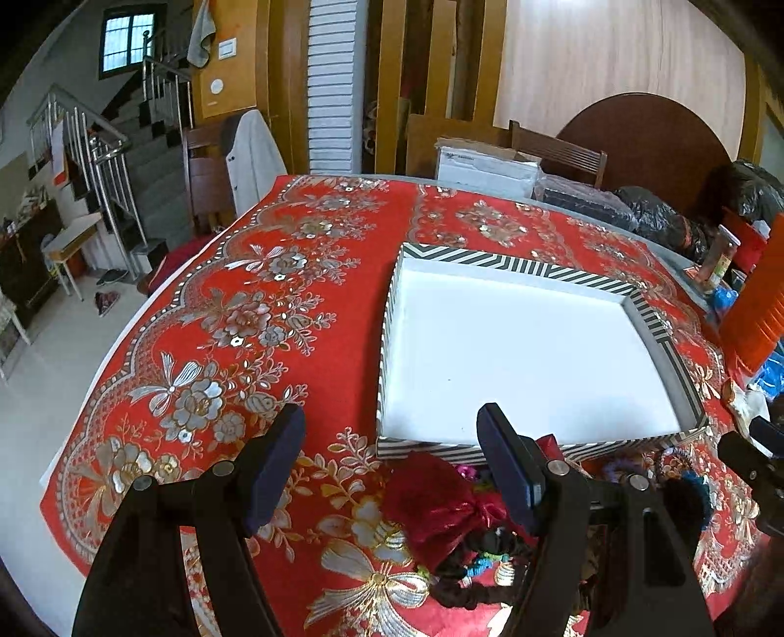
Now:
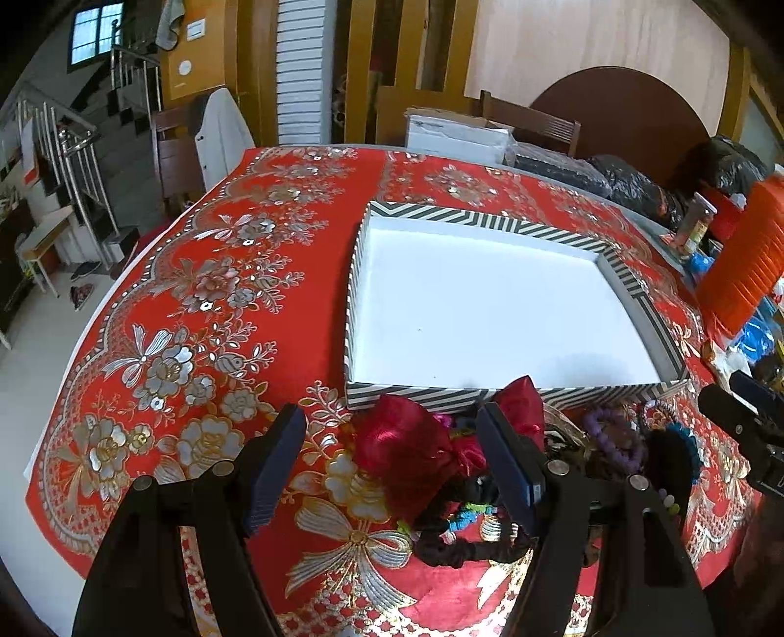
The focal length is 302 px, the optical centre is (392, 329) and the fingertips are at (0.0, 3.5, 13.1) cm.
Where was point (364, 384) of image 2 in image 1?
[396, 440]
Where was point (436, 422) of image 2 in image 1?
[462, 478]
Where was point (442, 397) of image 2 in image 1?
[469, 452]
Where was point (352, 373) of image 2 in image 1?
[383, 426]
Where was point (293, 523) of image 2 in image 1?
[317, 561]
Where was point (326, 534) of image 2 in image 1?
[348, 573]
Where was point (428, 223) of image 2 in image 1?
[461, 266]
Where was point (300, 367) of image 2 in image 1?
[330, 413]
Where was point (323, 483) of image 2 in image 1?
[349, 527]
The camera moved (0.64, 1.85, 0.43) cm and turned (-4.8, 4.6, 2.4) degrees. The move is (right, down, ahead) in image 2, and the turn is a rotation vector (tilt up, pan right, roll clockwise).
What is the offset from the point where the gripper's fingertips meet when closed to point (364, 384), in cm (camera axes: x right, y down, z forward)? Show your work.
Same point in image 1: (396, 440)
Lens distortion: too large to triangulate
Depth ≈ 17.0 cm
Right of the camera = (x − centre x) × depth ÷ focal length = (364 − 392) × 17.0 ÷ 302 = -1.6 cm
Down from the camera = (y − centre y) × depth ÷ focal length = (384 − 329) × 17.0 ÷ 302 = 3.1 cm
Offset = (right, down, depth) − fingertips = (-1.6, 3.1, 17.0) − (0.0, 3.5, 13.1) = (-1.6, -0.4, 3.9) cm
Is that point where the fingertips would close? no
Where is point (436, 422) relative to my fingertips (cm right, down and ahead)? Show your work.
Same point in image 1: (462, 478)
Lens distortion: too large to triangulate
Depth ≈ 15.3 cm
Right of the camera ≈ 2.3 cm
Down from the camera ≈ 4.9 cm
Offset = (right, down, depth) − fingertips = (2.3, 4.9, 15.3) − (0.0, 3.5, 13.1) = (2.3, 1.4, 2.2) cm
Is that point where the fingertips would close? no
